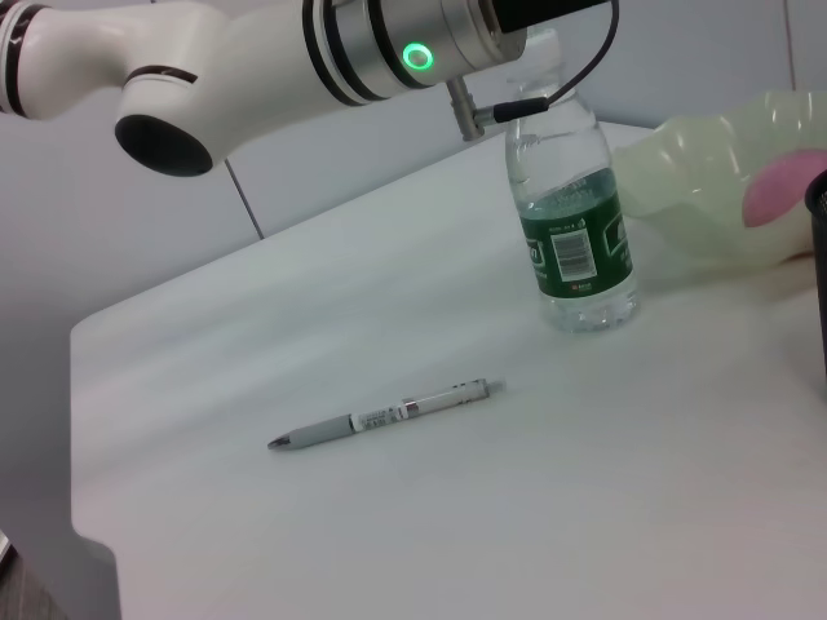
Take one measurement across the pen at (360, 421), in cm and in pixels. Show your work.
True span: about 14.9 cm
Edge pixels: (268, 447), (503, 382)
Span in the image = sqrt((503 - 268)^2 + (447 - 382)^2) = 244 px
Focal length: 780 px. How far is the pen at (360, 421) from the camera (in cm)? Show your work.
Depth = focal length * true span / span in the image = 780 * 14.9 / 244 = 47.6 cm
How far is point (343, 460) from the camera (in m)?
0.451
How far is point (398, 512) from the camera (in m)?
0.395
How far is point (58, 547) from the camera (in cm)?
90.4
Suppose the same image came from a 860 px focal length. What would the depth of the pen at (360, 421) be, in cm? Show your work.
Depth = focal length * true span / span in the image = 860 * 14.9 / 244 = 52.5 cm
